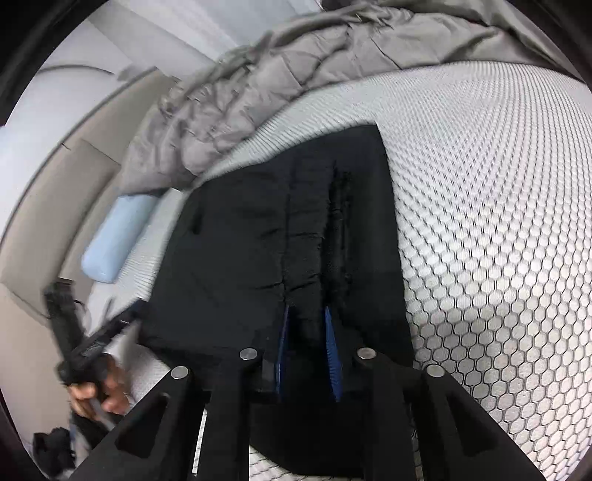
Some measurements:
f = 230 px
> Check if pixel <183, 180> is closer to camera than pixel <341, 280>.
No.
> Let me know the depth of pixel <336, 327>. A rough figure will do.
Approximately 10 cm.
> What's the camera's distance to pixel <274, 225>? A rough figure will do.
Approximately 19 cm.
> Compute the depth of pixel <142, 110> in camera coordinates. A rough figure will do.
Approximately 93 cm.
